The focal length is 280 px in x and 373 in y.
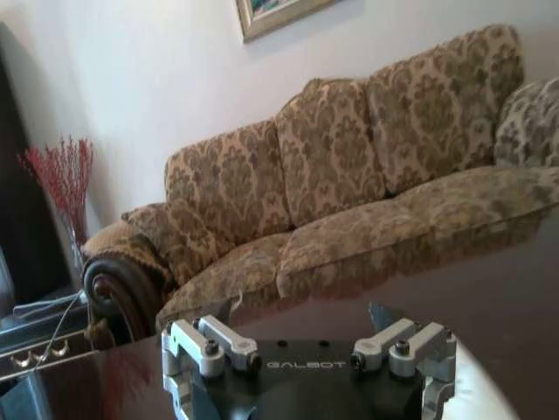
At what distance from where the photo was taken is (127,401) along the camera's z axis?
1.733ft

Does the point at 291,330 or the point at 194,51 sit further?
the point at 194,51

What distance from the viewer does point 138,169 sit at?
2.062 meters

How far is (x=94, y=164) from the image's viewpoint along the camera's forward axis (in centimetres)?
210.5

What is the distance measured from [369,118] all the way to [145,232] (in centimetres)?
121.1

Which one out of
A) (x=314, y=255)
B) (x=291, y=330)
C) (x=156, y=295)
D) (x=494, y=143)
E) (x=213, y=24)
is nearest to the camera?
(x=291, y=330)

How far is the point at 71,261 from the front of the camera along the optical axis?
2266 mm

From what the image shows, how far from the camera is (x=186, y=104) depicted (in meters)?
1.956

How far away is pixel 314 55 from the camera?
181.4 cm

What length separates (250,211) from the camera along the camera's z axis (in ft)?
5.274

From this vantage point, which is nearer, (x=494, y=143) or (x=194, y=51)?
(x=494, y=143)

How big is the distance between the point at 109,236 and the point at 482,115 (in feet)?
6.658

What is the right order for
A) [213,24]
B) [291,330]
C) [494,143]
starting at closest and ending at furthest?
[291,330] → [494,143] → [213,24]

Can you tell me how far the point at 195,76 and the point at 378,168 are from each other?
1292 millimetres

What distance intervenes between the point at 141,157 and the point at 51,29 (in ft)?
3.064

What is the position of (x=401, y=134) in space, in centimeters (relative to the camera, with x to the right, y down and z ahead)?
(61.7, -31.6, 145.8)

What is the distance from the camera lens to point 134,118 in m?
2.019

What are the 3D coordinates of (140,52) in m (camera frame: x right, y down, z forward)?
(-0.980, -0.850, 1.950)

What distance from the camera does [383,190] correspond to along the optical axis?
147.4 cm

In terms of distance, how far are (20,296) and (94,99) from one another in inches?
44.09

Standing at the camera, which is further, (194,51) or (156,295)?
(194,51)

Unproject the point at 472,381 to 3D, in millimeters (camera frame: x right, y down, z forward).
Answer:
(219, 142, 323)

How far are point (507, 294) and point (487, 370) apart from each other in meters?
0.164
